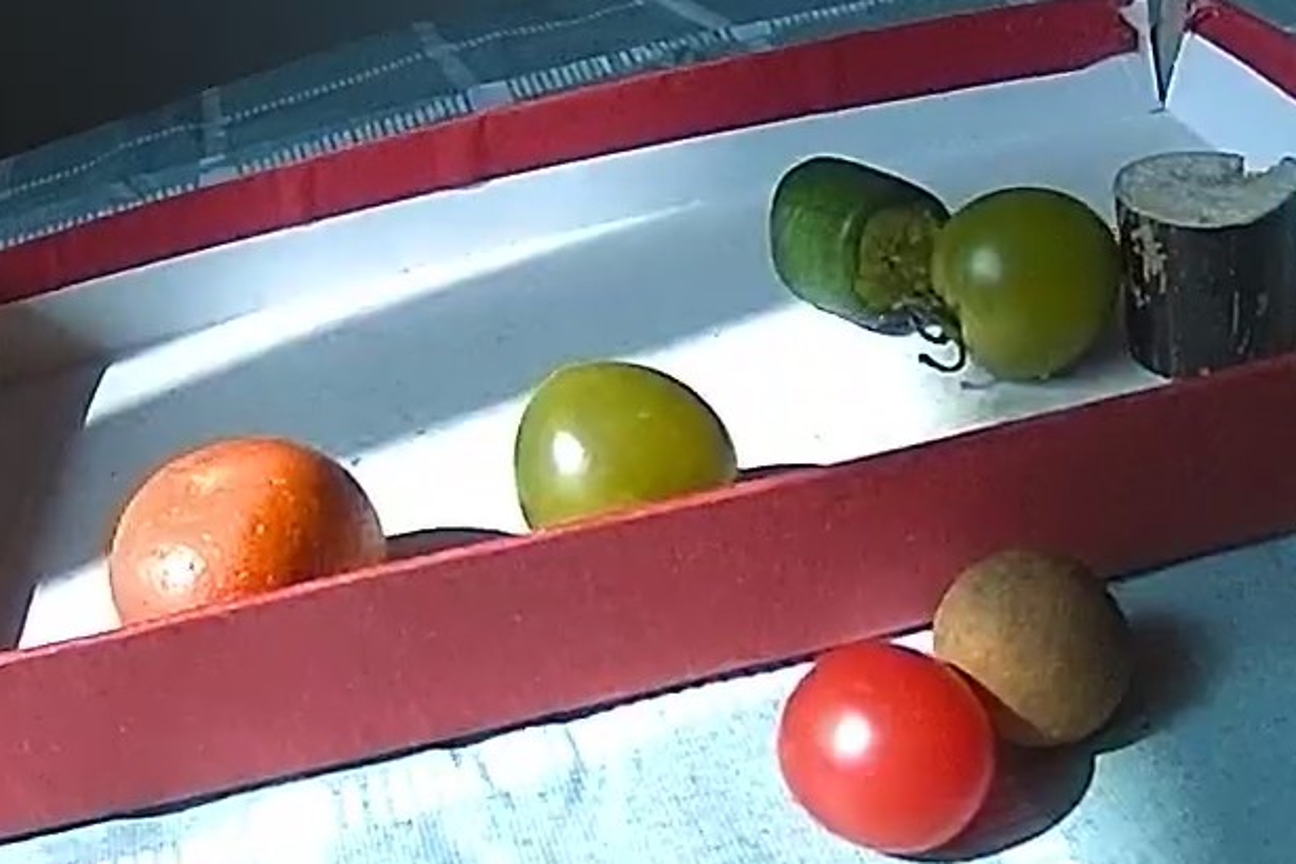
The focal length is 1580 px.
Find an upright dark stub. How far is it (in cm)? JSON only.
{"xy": [1208, 260], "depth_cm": 26.0}
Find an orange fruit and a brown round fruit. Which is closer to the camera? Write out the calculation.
Orange fruit: at (243, 529), depth ≈ 22.7 cm
Brown round fruit: at (1033, 650), depth ≈ 19.4 cm
Depths: 19.4 < 22.7
Closer: brown round fruit
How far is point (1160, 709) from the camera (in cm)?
20.9
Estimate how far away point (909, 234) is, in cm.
30.1
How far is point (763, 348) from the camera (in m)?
0.31
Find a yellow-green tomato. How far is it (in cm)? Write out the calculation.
Location: (622, 445)
Edges: (513, 458), (715, 412)
Apparent span = sqrt((715 - 513)^2 + (458 - 412)^2) = 207 px
Physical span ≈ 3.2 cm
Depth = focal length * physical span / apparent span = 1580 * 3.2 / 207 = 24.4 cm
